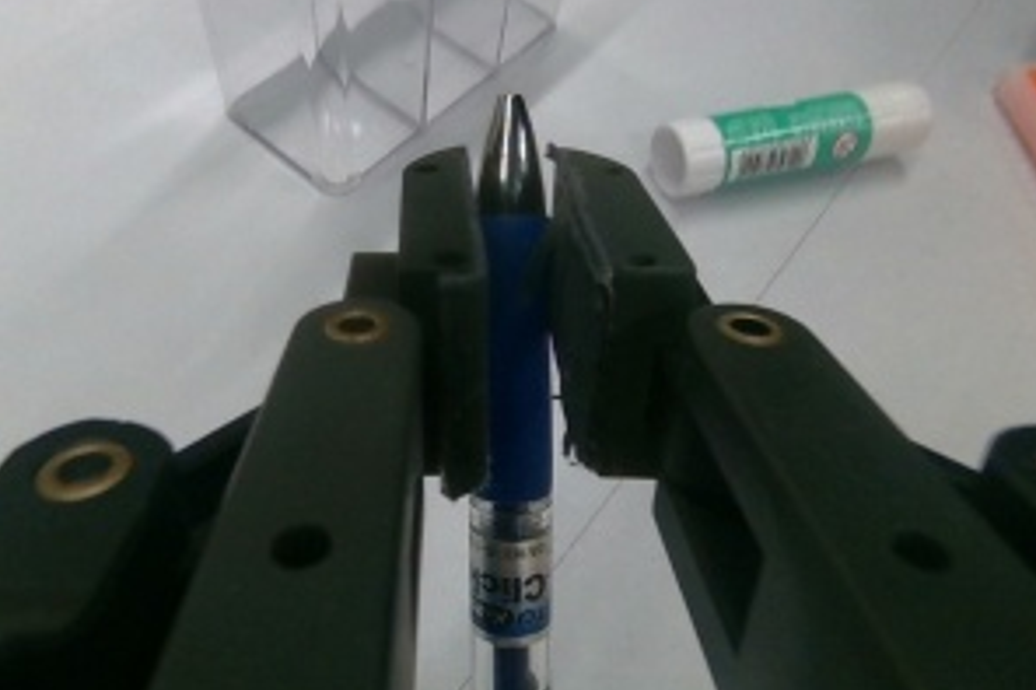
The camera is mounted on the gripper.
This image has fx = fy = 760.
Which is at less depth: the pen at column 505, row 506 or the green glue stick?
pen
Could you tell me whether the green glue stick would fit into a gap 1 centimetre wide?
no
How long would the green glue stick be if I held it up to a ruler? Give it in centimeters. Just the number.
9.8
